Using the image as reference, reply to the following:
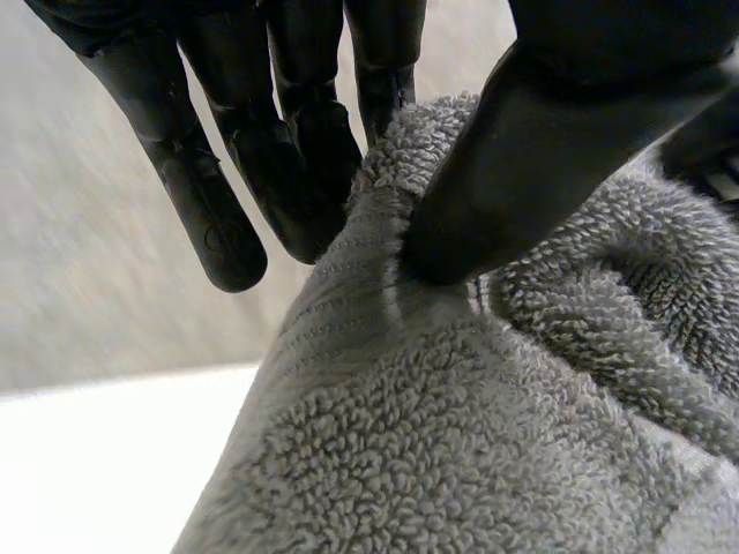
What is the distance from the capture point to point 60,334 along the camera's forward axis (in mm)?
562

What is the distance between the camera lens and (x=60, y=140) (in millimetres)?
530

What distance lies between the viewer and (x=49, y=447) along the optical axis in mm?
434

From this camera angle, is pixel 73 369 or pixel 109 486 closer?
pixel 109 486

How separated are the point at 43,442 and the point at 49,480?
8.1 centimetres

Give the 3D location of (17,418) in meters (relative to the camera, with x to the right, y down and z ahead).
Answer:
(-0.387, 0.151, 0.493)

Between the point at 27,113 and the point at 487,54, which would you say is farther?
the point at 487,54

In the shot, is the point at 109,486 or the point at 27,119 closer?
the point at 109,486

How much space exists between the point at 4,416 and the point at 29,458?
12.4 centimetres

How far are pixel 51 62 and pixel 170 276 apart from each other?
278 mm

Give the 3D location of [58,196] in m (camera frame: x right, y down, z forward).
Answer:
(-0.374, -0.101, 0.538)

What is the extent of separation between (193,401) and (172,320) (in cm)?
12.8

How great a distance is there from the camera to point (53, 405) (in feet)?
1.730

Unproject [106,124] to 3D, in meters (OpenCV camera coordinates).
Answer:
(-0.322, -0.191, 0.548)

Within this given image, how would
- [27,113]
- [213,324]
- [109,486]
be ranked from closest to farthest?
[109,486]
[27,113]
[213,324]

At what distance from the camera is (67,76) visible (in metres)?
0.523

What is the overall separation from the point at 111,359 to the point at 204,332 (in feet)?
0.395

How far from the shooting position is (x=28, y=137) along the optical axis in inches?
20.32

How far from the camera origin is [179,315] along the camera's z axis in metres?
0.621

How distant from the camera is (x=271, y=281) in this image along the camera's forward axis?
0.670 m

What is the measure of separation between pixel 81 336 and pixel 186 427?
0.698 feet

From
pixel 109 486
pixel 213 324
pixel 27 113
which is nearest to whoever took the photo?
pixel 109 486

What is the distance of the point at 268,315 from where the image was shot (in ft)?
2.219
